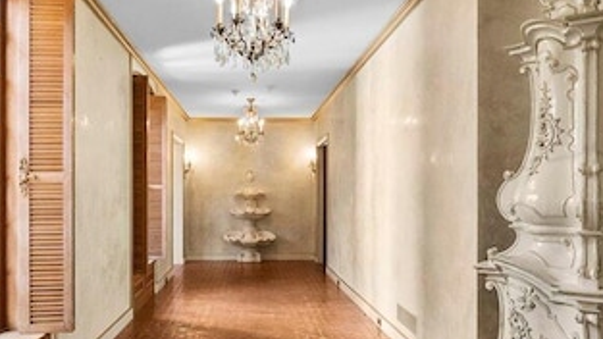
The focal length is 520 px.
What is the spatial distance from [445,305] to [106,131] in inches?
127

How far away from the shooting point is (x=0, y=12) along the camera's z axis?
3166mm

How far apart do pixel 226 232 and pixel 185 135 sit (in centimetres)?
231

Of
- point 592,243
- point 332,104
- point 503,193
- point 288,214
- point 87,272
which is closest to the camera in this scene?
point 592,243

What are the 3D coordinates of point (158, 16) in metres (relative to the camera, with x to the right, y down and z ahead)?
(-1.36, -1.43, 4.86)

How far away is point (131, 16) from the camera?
15.8 ft

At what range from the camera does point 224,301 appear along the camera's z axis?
6815 mm

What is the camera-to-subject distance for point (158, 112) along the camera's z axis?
803 centimetres

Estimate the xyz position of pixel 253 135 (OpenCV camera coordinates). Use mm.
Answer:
(-891, -583, 9225)

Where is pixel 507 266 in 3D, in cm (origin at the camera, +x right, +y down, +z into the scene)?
(95, 46, 251)

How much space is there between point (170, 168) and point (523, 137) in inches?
258

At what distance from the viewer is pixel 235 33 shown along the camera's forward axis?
335 cm

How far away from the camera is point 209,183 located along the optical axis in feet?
37.7

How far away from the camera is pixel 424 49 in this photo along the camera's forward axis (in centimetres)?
435

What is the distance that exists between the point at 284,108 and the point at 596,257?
8.38 metres

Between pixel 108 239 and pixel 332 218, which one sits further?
pixel 332 218

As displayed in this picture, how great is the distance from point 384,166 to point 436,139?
4.92 ft

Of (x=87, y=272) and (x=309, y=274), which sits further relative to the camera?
(x=309, y=274)

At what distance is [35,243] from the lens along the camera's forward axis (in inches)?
122

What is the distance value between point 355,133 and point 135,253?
3.26 metres

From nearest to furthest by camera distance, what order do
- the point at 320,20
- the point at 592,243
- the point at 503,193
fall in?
the point at 592,243, the point at 503,193, the point at 320,20

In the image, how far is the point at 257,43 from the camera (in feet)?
10.8

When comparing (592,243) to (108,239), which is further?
(108,239)
